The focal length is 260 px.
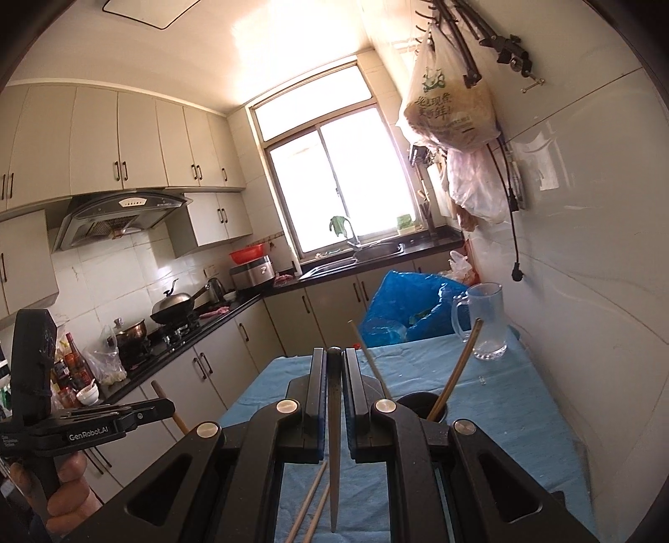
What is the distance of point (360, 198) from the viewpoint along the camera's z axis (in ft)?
6.84

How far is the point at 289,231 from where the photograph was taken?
230.0 cm

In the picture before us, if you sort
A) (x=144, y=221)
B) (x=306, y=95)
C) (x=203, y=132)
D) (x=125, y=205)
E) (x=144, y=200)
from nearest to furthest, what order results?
(x=125, y=205) < (x=144, y=200) < (x=144, y=221) < (x=203, y=132) < (x=306, y=95)

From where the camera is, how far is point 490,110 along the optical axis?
15.26 inches

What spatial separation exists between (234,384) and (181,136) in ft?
5.99

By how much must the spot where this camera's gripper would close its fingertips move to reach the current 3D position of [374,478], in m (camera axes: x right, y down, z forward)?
(0.065, 0.240, 0.169)

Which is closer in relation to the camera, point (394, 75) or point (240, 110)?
point (394, 75)

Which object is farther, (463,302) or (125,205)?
(125,205)

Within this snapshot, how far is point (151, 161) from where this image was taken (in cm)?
120.4

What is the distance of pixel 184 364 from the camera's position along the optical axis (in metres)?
1.09

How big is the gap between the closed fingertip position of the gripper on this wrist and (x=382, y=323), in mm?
791

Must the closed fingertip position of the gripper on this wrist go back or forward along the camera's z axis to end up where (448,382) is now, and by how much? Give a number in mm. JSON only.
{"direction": "forward", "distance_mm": 148}

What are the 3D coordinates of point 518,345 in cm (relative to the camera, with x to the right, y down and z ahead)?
(42.2, 12.6, 45.2)

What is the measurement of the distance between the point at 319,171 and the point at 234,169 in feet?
2.60

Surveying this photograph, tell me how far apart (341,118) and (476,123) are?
1.89 metres

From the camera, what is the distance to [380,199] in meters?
2.04

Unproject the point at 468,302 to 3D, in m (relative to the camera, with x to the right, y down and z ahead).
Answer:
(0.287, 0.027, 0.476)

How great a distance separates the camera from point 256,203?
2.24 meters

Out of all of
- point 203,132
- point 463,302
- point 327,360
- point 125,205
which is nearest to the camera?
point 327,360

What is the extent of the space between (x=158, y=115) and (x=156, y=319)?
4.809 feet

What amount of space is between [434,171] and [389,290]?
1061 mm

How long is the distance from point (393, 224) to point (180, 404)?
198.5cm

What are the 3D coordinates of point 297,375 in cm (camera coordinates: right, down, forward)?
(-8.8, 23.5, 67.1)

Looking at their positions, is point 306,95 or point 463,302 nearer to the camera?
point 463,302

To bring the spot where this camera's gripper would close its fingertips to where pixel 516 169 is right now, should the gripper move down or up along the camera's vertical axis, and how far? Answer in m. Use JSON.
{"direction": "up", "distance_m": 0.317}

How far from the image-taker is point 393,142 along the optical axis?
5.951 ft

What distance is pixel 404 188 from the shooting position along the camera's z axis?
76.44 inches
